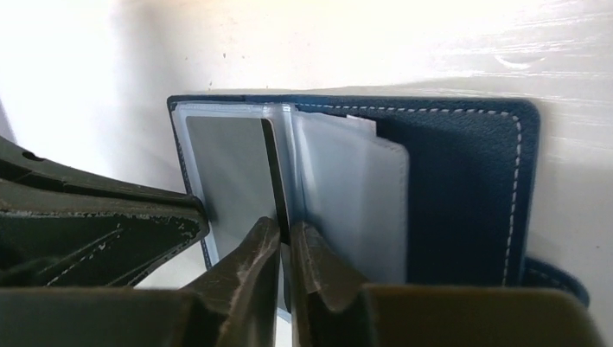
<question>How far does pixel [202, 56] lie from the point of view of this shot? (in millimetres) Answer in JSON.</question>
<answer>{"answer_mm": 166}</answer>
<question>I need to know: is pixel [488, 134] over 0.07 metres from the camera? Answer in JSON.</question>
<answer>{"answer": true}</answer>
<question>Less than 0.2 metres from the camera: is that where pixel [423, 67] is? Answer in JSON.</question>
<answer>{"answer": true}</answer>
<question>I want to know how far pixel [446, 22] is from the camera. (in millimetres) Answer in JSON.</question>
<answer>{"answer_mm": 97}</answer>
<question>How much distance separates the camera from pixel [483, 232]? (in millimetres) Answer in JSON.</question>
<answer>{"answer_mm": 102}</answer>
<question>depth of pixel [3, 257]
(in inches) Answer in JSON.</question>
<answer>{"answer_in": 5.4}</answer>
